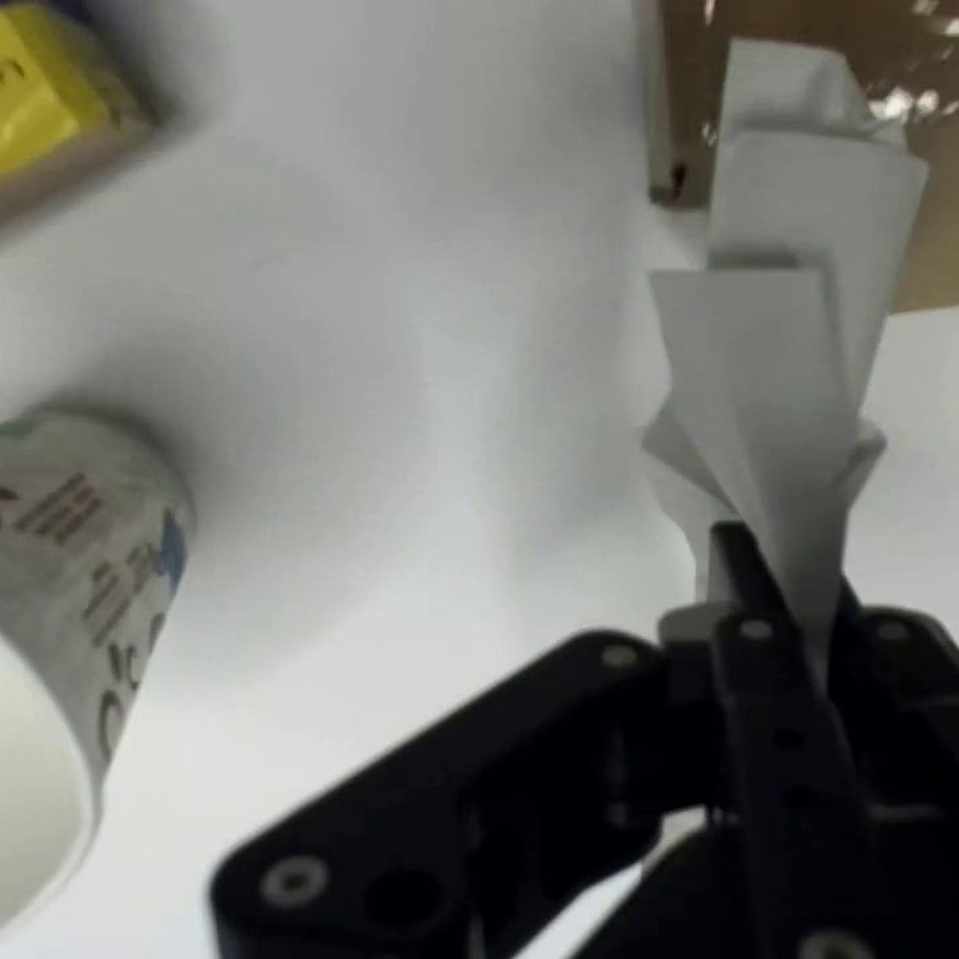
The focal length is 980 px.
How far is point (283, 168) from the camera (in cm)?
23.9
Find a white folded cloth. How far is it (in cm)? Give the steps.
Location: (770, 374)
Opposite edges: (662, 336), (871, 369)
Size in the image = sqrt((871 - 662)^2 + (369 - 336)^2) = 212 px
True size ≈ 3.5 cm
Distance = focal length * true size / size in the image = 980 * 3.5 / 212 = 16.2 cm
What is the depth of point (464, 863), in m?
0.089
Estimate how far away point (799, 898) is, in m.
0.074
